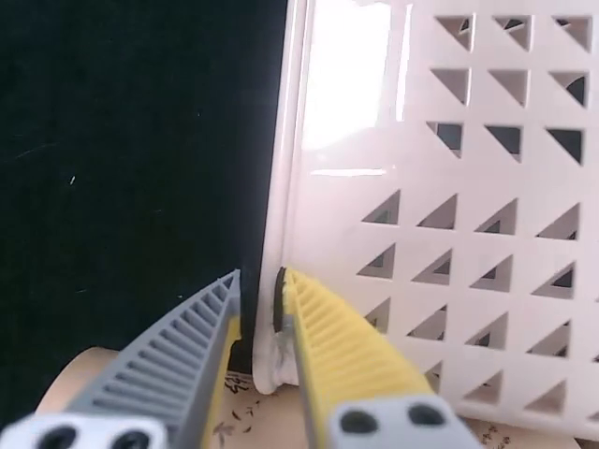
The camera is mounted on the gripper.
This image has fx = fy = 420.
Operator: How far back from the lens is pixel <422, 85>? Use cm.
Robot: Looks like 13.3cm.
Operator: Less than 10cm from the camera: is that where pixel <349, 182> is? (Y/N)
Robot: N
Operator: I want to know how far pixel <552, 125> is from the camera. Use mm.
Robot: About 125mm from the camera.
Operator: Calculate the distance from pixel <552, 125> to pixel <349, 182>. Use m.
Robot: Just about 0.061m.
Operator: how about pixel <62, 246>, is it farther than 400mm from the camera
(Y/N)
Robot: N
